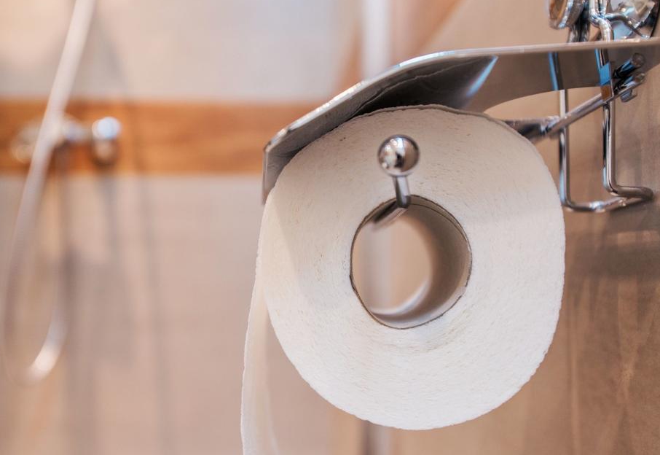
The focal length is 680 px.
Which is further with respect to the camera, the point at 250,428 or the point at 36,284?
the point at 36,284

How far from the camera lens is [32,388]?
1.04 metres

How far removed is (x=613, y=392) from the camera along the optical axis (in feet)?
1.16

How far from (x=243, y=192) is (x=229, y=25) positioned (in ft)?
0.89

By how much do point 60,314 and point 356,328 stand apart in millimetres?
849

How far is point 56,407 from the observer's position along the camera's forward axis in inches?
41.1

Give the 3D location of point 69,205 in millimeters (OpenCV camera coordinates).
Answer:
(-416, -34, 1064)

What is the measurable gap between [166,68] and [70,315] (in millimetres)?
420

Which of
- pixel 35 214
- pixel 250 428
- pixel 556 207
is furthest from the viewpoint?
pixel 35 214

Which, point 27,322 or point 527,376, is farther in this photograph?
point 27,322

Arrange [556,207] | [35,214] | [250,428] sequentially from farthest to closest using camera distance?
[35,214] > [250,428] > [556,207]

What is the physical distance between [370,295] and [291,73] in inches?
14.9

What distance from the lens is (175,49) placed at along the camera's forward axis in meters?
1.08

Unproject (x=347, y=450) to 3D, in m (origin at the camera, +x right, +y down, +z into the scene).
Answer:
(0.03, 0.33, 1.04)

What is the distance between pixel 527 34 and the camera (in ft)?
1.55

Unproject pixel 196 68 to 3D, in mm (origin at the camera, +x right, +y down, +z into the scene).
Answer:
(-215, -256, 1080)

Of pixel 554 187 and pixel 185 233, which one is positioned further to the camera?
pixel 185 233

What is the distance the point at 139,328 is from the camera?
1.06m

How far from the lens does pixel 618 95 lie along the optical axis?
12.7 inches

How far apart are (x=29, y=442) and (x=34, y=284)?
0.25 m

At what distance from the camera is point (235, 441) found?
41.9 inches

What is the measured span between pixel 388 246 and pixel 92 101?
53cm

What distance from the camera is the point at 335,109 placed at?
11.3 inches
